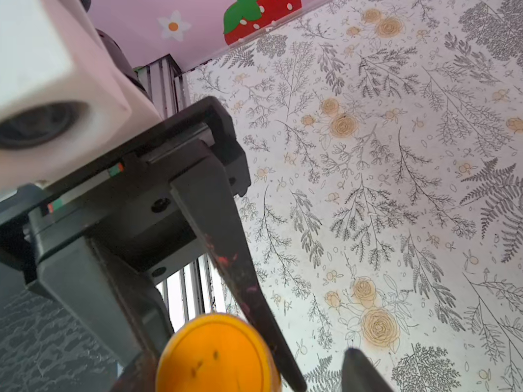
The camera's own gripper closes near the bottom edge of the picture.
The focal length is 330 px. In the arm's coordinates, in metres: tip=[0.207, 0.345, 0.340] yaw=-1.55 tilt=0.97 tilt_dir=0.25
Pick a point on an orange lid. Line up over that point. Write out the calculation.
Orange lid: pixel (218, 376)
Going straight down, the gripper lands at: (249, 372)
Offset right in the picture ≈ -0.004 m
Offset up in the picture ≈ -0.001 m
Picture right, in the arm's axes = (cos(yaw), sin(yaw)) = (cos(-1.55), sin(-1.55)) = (0.021, -1.000)
Picture up, in the arm's axes = (-sin(yaw), cos(yaw)) = (1.000, 0.021)
Move = offset right × picture right + offset up × picture up = -0.004 × (0.021, -1.000) + (-0.001) × (1.000, 0.021) = (-0.001, 0.004) m
New position = tip + move = (0.207, 0.345) + (-0.001, 0.004) = (0.206, 0.349) m
Length of the move = √((-0.001)² + 0.004²) = 0.004 m
Already lined up (within 0.02 m)? 0.004 < 0.02, so yes
